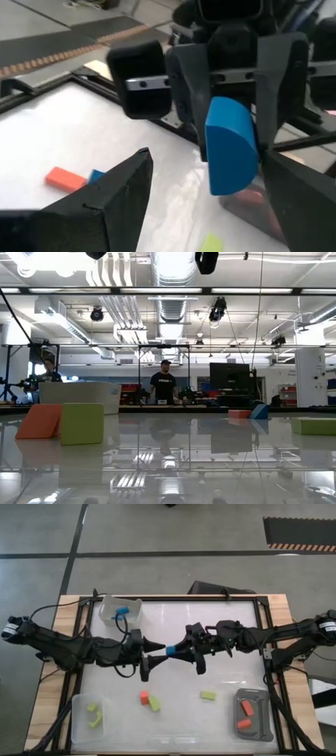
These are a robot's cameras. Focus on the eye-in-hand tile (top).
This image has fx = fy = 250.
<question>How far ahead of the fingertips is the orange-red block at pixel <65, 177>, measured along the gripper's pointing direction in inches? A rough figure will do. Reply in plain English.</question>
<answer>Projected onto the approach axis, the distance from the fingertips to the orange-red block at pixel <65, 177> comes to 10 inches.</answer>
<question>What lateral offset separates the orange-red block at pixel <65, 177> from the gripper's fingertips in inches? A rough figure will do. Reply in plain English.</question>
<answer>Centering the tool tip on the orange-red block at pixel <65, 177> calls for a sideways translation of 9 inches left.</answer>
